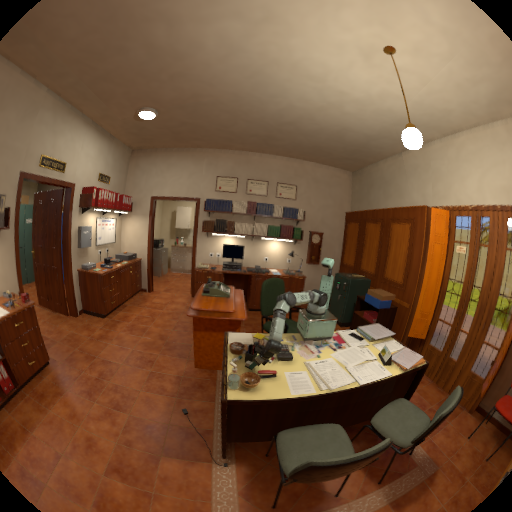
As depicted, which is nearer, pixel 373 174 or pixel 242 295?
pixel 242 295

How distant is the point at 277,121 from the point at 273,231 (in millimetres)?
2164

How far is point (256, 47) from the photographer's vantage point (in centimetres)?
112.4

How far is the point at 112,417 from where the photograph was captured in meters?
1.005

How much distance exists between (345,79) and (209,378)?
3.517m

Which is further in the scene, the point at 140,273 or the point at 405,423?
the point at 140,273

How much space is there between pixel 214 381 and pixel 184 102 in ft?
11.501

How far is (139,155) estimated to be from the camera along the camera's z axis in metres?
3.709

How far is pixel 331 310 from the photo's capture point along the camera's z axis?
146.82 inches

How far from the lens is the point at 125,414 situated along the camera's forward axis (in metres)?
1.098

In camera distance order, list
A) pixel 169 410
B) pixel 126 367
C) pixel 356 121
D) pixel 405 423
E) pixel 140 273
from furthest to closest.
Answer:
pixel 140 273
pixel 356 121
pixel 126 367
pixel 169 410
pixel 405 423

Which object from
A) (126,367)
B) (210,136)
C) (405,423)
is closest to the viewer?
(405,423)

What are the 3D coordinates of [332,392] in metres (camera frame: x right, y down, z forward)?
(0.440, 0.785, 0.916)

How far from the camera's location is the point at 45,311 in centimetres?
208.6

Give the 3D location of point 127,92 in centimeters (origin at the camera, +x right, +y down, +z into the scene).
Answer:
(-166.0, -211.2, 160.6)

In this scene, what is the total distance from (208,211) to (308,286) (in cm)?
279.3

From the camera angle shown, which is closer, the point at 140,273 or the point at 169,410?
the point at 169,410

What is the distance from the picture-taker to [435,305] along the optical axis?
1771mm

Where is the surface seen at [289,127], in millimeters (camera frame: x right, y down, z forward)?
(535, -2051, 2737)

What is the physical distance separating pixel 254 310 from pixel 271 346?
118.30 inches

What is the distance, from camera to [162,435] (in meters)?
1.021

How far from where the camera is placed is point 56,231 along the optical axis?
2.049 metres

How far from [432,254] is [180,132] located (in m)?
4.383
